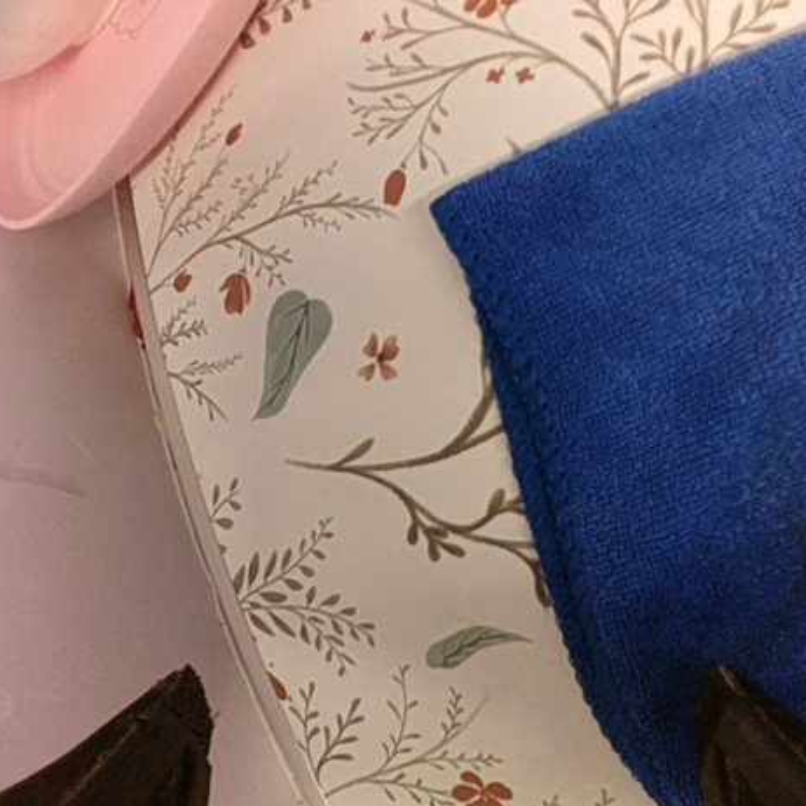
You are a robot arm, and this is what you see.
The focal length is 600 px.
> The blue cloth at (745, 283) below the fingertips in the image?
no
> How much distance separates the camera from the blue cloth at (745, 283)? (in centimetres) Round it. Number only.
9
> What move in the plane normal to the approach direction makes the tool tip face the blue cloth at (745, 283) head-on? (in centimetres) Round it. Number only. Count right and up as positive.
(5, 7)
